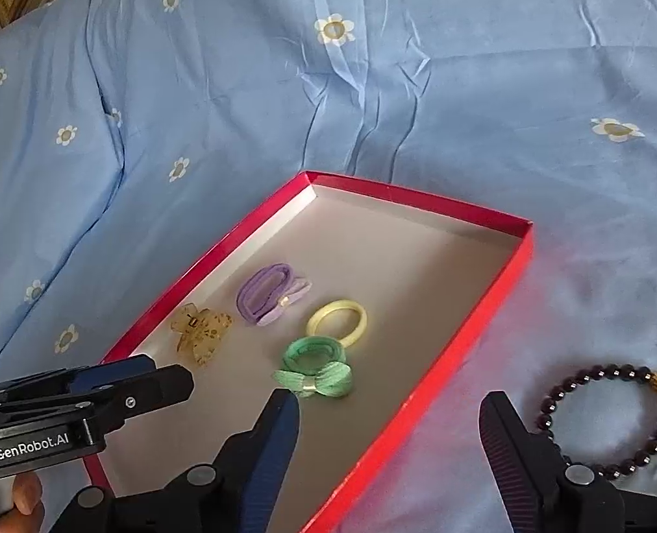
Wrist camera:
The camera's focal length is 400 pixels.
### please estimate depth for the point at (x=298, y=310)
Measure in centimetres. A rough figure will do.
Approximately 27 centimetres

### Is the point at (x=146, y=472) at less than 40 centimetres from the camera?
Yep

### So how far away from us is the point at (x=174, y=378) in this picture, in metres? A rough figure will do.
Approximately 0.18 metres

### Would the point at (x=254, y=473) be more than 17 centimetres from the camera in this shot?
Nope

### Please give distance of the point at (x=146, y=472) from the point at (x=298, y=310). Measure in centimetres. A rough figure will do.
Approximately 15 centimetres

